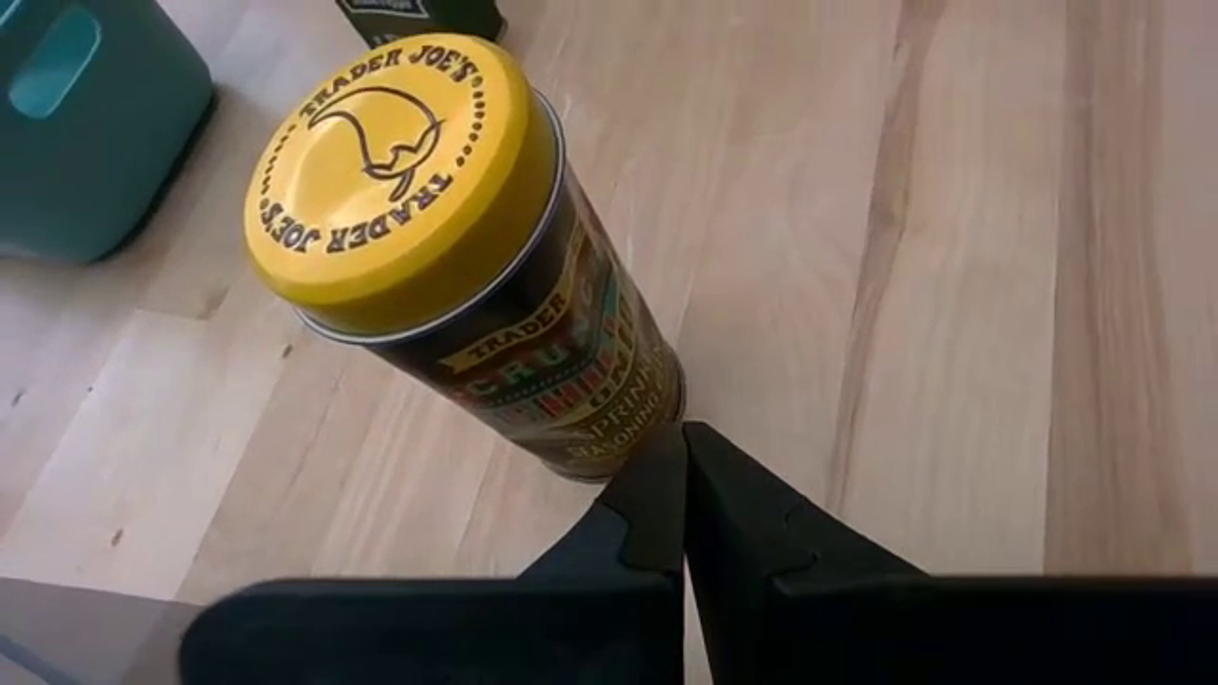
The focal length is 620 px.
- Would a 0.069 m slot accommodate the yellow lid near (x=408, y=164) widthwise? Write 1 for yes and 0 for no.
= 1
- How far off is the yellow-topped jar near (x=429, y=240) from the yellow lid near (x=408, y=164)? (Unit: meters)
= 0.014
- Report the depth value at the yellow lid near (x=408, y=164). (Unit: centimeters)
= 8.4
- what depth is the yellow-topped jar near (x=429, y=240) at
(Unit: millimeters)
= 77
